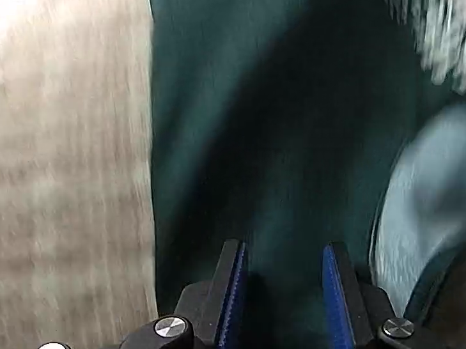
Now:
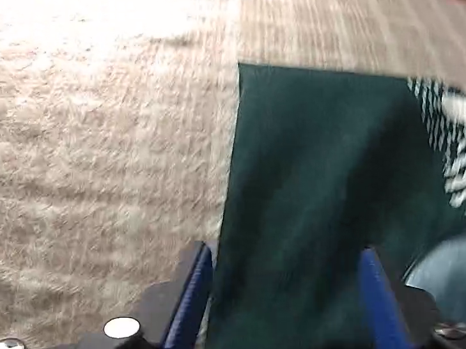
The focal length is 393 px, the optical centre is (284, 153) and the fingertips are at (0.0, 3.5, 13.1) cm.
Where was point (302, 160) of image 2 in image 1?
[232, 64]
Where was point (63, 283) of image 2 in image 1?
out of view
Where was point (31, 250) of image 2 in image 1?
out of view
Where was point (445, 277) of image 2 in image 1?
[445, 167]
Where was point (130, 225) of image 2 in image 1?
[48, 204]
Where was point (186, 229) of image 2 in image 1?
[111, 191]
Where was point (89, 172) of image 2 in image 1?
out of view
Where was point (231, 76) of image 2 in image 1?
[144, 7]
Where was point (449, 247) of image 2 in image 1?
[442, 128]
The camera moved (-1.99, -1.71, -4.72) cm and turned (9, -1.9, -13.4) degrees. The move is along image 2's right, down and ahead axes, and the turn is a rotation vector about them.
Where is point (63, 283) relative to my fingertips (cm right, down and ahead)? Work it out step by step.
Same point in image 1: out of view, so can't triangulate
Depth ≈ 16.3 cm
Right of the camera ≈ -10.8 cm
Down from the camera ≈ 6.4 cm
Offset = (right, down, depth) - fingertips = (-10.8, 6.4, 16.3) - (0.0, 3.5, 13.1) = (-10.8, 2.9, 3.2) cm
Is that point where the fingertips would close? no
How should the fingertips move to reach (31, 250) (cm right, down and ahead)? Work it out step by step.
Same point in image 1: out of view, so can't triangulate
Depth ≈ 16.8 cm
Right of the camera ≈ -13.1 cm
Down from the camera ≈ 5.0 cm
Offset = (right, down, depth) - fingertips = (-13.1, 5.0, 16.8) - (0.0, 3.5, 13.1) = (-13.1, 1.5, 3.7) cm
Is that point where the fingertips would close? no
